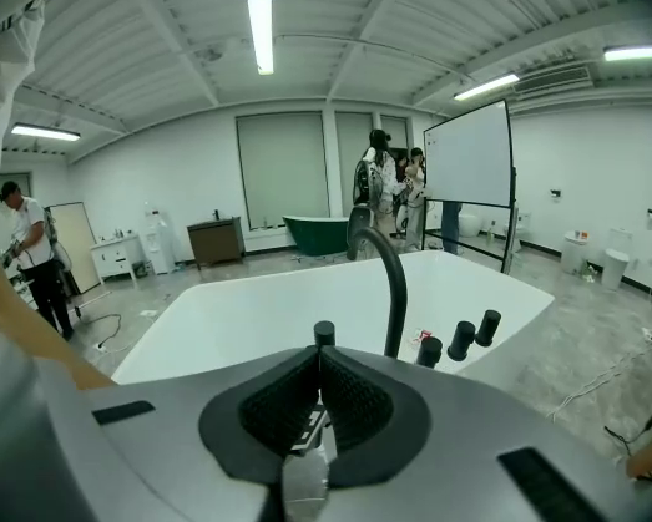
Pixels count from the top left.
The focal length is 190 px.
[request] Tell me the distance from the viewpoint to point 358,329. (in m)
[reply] 1.42 m.
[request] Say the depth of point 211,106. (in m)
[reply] 3.13 m.
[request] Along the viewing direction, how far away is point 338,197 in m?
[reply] 4.80 m.
